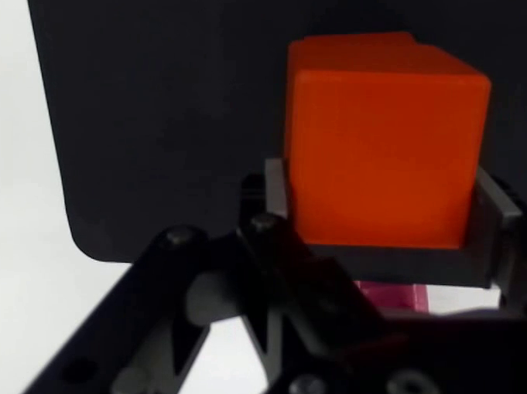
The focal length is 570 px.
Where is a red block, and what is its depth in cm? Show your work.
Pixel: (389, 158)
Opposite edges: (285, 136), (480, 144)
Size in pixels = √((480 - 285)² + (144 - 136)²) = 195 px
Physical size ≈ 5.3 cm
Distance = focal length · physical size / size in pixels = 570 · 5.3 / 195 = 15.5 cm
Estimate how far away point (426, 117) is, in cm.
15.1
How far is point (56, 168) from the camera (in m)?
0.331
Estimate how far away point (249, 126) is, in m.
0.303
